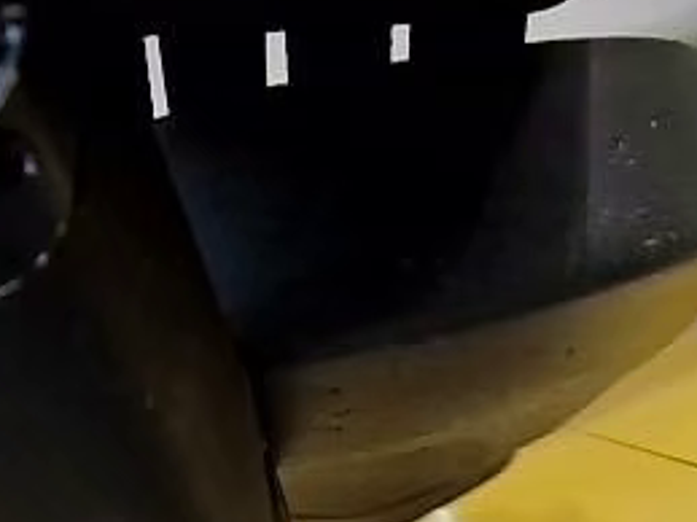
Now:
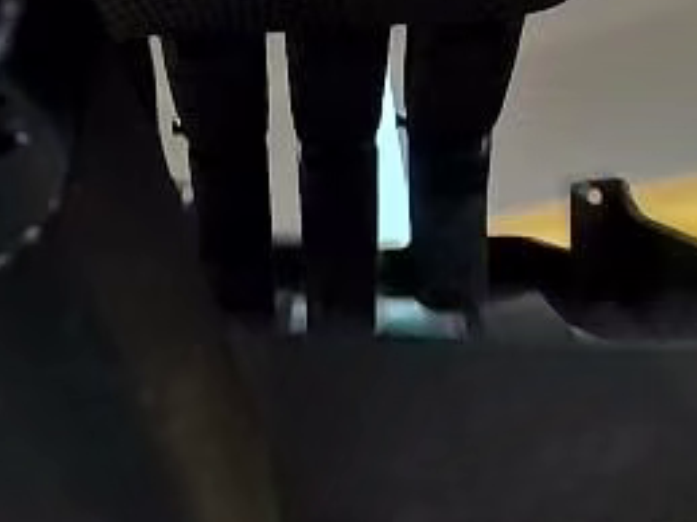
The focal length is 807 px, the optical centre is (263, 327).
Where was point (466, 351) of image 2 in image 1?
moved
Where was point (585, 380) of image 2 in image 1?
moved
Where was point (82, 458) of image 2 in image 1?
on the gripper
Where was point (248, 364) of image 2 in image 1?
on the gripper
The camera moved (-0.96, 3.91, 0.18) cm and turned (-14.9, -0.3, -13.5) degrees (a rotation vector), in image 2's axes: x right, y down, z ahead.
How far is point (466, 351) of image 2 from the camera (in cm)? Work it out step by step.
Same point in image 1: it moved, so can't triangulate
Depth by eye ~ 8.4 cm
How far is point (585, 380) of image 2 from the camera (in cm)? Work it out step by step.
Same point in image 1: it moved, so can't triangulate
Depth by eye ~ 8.6 cm
